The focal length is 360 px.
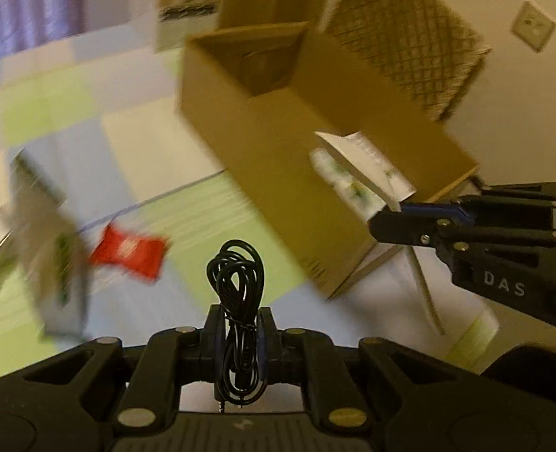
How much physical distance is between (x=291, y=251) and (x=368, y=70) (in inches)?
10.70

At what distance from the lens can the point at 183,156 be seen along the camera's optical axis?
1.483 ft

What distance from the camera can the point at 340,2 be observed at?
0.838 metres

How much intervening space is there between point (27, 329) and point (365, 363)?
0.328m

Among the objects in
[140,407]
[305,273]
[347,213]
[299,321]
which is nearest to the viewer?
[140,407]

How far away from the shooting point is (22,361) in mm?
257

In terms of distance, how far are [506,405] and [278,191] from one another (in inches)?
12.71

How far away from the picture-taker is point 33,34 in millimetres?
1099

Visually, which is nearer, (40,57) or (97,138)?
(97,138)

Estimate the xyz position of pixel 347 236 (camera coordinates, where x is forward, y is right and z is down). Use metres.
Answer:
(0.309, 0.060, 0.009)

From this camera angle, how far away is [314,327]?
36.1 centimetres

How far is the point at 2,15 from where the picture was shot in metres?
0.927

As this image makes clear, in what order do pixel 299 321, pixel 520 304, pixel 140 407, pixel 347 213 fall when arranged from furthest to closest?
pixel 299 321, pixel 347 213, pixel 520 304, pixel 140 407

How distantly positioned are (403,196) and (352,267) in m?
0.196

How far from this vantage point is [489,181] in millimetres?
825

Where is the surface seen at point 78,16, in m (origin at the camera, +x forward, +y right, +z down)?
(1.188, -0.835, -0.913)

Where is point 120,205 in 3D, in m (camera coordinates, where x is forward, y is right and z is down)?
(0.385, -0.180, -0.024)

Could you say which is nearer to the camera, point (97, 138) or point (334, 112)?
point (97, 138)

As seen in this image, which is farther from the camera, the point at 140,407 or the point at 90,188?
the point at 90,188

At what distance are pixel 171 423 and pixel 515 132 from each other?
0.924m

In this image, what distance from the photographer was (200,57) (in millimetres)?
378

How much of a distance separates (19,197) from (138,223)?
140mm

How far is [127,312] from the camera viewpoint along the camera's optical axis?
319 mm
